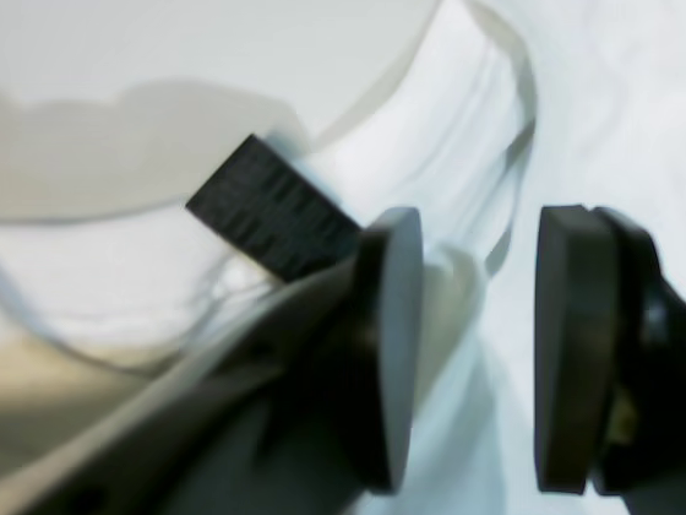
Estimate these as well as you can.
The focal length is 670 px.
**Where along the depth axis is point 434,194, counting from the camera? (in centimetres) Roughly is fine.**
Roughly 17 cm.

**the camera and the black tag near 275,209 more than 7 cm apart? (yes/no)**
Yes.

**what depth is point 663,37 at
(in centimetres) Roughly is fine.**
About 19 cm.

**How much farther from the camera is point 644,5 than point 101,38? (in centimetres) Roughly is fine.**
By about 4 cm.

